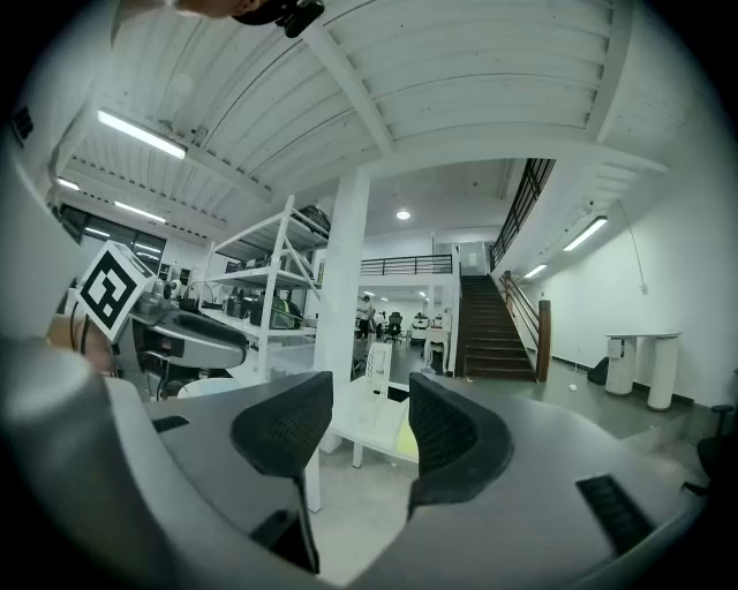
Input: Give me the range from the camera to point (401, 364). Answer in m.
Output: 3.4 metres.
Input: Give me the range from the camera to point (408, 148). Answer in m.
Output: 1.4 metres.
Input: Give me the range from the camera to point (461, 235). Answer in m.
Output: 7.0 metres.
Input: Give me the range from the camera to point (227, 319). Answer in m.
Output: 1.4 metres.
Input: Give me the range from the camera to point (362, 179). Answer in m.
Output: 1.6 metres.
